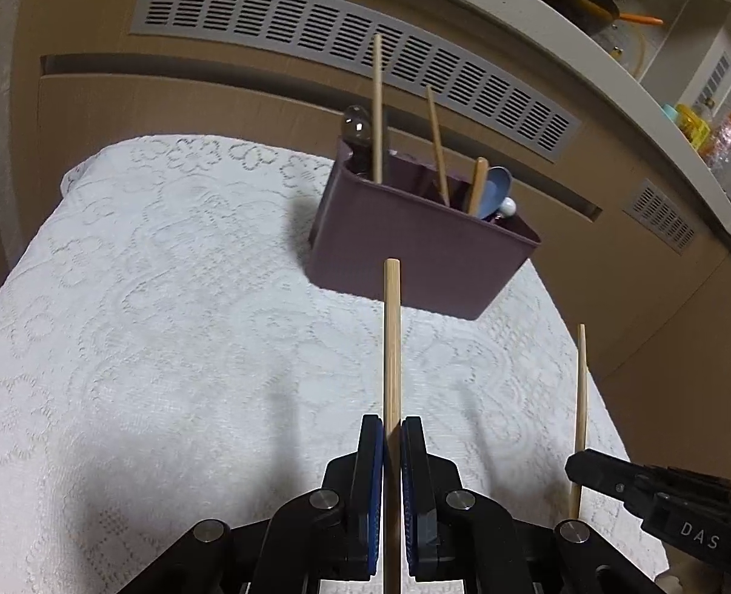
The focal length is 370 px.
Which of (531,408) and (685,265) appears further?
(685,265)

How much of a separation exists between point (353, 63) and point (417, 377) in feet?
1.143

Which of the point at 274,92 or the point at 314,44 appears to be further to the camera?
the point at 274,92

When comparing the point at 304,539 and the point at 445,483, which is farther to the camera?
the point at 445,483

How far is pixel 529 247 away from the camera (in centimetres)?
30.3

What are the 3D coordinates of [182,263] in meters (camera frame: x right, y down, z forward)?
(-0.149, -0.029, 0.277)

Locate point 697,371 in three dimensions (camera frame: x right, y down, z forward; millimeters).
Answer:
(775, 156, 601)

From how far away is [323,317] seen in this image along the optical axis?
29.4 centimetres

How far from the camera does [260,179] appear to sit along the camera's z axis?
1.321ft

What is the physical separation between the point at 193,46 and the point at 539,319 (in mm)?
527

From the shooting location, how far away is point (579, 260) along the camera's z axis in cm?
62.5

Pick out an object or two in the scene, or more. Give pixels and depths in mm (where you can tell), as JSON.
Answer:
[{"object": "dark purple utensil holder", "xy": [423, 256], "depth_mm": 302}, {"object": "wooden chopstick", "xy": [390, 354]}, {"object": "white lace cloth", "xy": [144, 372]}]

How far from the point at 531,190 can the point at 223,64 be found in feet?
1.516

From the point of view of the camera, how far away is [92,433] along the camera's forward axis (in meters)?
0.162

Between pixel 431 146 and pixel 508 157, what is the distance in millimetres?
119

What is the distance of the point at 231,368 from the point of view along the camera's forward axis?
0.231 meters

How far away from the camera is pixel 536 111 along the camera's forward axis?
1.386 ft

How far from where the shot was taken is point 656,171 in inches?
19.19
